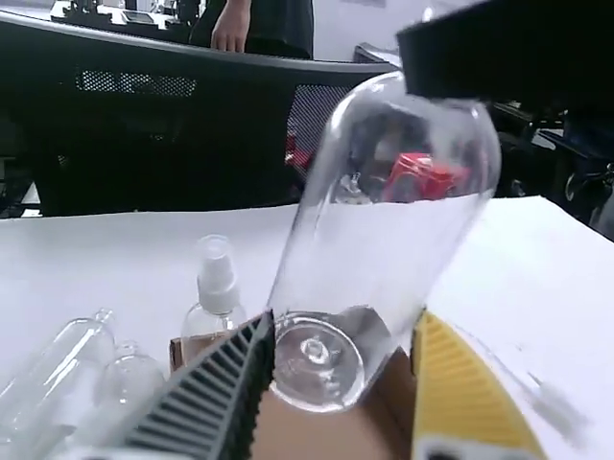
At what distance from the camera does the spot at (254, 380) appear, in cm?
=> 9.9
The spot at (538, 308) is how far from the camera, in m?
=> 0.415
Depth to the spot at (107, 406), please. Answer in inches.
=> 10.2
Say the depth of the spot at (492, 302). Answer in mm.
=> 407
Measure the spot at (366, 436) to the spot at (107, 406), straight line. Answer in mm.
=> 160
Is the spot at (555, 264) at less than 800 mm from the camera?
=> Yes.
